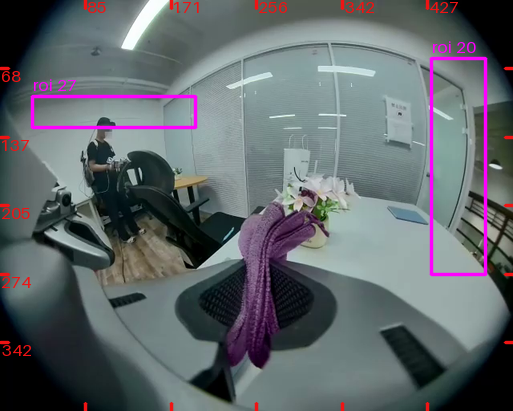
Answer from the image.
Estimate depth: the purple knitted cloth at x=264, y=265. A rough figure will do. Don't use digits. Nine centimetres
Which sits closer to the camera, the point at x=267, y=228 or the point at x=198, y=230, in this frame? The point at x=267, y=228
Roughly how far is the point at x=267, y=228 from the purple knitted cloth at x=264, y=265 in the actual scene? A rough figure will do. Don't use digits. Three centimetres
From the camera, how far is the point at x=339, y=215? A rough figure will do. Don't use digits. Forty-eight centimetres
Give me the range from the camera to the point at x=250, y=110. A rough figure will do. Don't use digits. One hundred thirty-six centimetres
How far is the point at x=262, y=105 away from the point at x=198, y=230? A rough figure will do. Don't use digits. One hundred fifty-eight centimetres
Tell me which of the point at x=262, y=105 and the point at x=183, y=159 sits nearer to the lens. The point at x=262, y=105
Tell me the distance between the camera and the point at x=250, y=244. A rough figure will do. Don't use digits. Ten centimetres
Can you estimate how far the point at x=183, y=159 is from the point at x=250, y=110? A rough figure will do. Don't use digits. One hundred sixty-five centimetres
